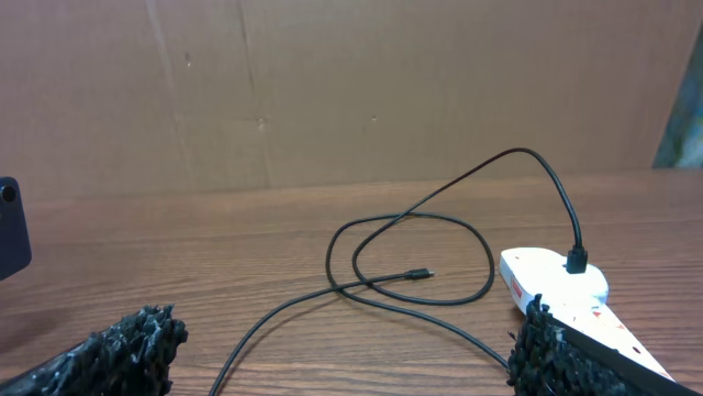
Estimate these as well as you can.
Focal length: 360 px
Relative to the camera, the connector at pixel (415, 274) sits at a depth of 390 mm.
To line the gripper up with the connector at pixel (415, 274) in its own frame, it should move 72 mm to the right and 168 mm down.
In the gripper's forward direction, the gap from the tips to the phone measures 158 mm.
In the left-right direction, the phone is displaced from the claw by 258 mm to the left.
